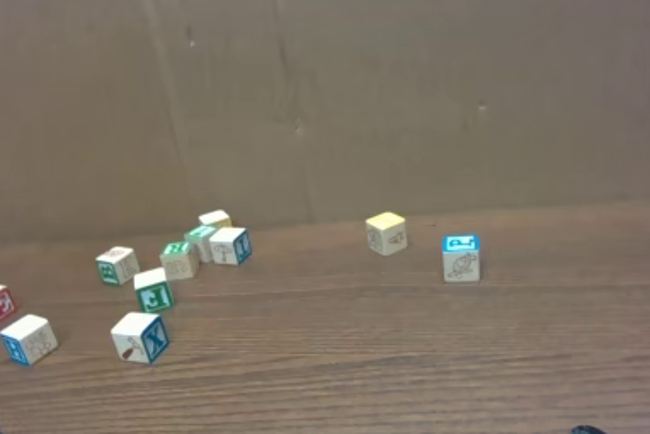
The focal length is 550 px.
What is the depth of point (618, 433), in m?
0.309
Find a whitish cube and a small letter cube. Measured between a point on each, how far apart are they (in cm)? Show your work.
Whitish cube: pixel (460, 244), depth ~ 47.5 cm
Small letter cube: pixel (29, 337), depth ~ 47.6 cm
Offset in the image plane ~ 38.0 cm
Depth offset = 47.6 - 47.5 = 0.1 cm
Total distance = sqrt(offset in the image plane**2 + depth offset**2) = sqrt(38.0**2 + 0.1**2) = 38.0 cm
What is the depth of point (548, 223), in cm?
54.9
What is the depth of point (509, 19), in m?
0.520
